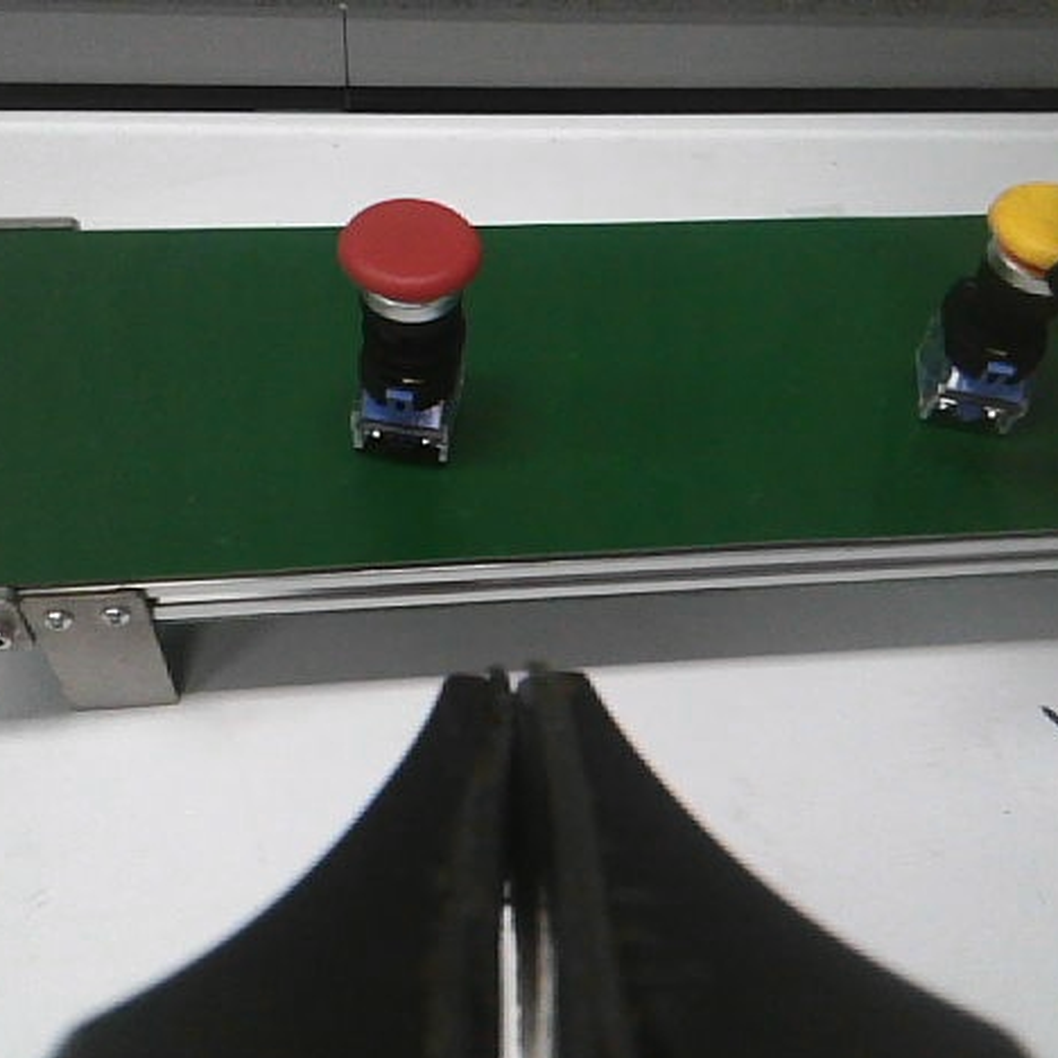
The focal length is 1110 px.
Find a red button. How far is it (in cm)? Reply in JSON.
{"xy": [408, 249], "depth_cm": 29.0}
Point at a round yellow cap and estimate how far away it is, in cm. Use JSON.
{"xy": [1041, 220], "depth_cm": 31.7}
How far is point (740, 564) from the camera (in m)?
0.334
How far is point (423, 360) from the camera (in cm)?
31.0
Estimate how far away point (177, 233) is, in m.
0.397
